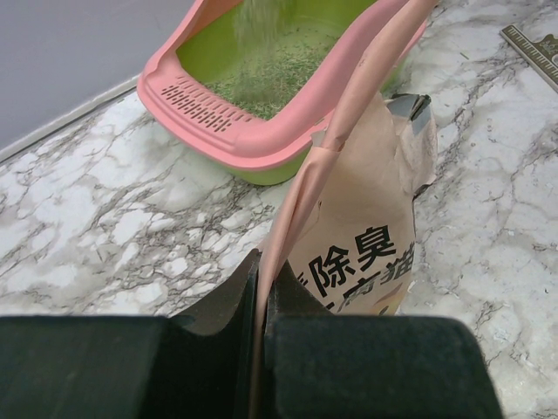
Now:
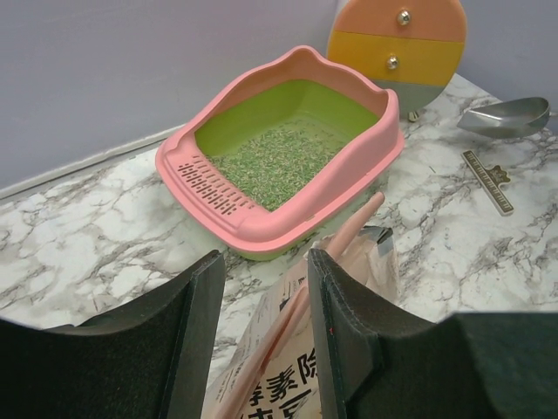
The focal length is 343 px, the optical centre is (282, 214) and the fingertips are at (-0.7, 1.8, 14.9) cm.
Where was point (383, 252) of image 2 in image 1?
[418, 129]
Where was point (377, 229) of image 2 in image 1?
[409, 98]
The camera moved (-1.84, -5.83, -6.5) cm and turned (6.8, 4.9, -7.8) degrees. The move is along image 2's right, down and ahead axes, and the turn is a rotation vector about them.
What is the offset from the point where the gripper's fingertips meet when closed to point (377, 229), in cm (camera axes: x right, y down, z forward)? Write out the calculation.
Same point in image 1: (409, 98)
Lens distortion: small
Without the rotation = (409, 98) rotated by (-6.8, -4.9, 7.8) degrees = (384, 159)
Parallax in y = 159 - 229 = -70 px
Pixels from centre = 159 - 214 = -55 px
Depth = (focal length × move down - pixels from centre × move ahead) / parallax = (343 × (-5.83) - (-55) × (-6.5)) / (-70) = (-1999.69 - 357.5) / (-70) = -2357.19 / (-70) = 33.7 cm
Right of the camera = (x - centre x) × depth / focal length = (377 - 282) × 33.7 / 343 = 9.3 cm
Down from the camera = (y - centre y) × depth / focal length = (229 - 214) × 33.7 / 343 = 1.5 cm
From the fingertips = (right, down, depth) - fingertips = (9.3, 1.5, 33.7) - (-0.7, 1.8, 14.9) = (10.0, -0.3, 18.8) cm
If I closed now, would that point be between the fingertips? no
